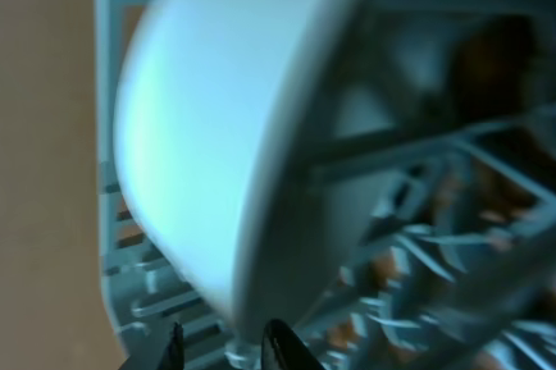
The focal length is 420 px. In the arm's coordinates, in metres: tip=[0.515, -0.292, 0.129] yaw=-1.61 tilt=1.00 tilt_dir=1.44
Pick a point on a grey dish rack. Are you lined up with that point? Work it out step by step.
Grey dish rack: pixel (429, 278)
Where the gripper would land if lowered straight down: (488, 222)
Error right in the picture ≈ -0.018 m
Error up in the picture ≈ -0.034 m
Picture right, in the arm's axes = (cos(yaw), sin(yaw)) = (cos(-1.61), sin(-1.61)) = (-0.039, -0.999)
Picture up, in the arm's axes = (-sin(yaw), cos(yaw)) = (0.999, -0.039)
Move = error right * picture right + error up * picture up = -0.018 * (-0.039, -0.999) + (-0.034) * (0.999, -0.039) = (-0.033, 0.019) m
New position = tip + move = (0.515, -0.292) + (-0.033, 0.019) = (0.482, -0.273) m
Distance to move = sqrt((-0.033)^2 + 0.019^2) = 0.038 m
Lined up (within 0.02 m)? 0.038 >= 0.02, so no
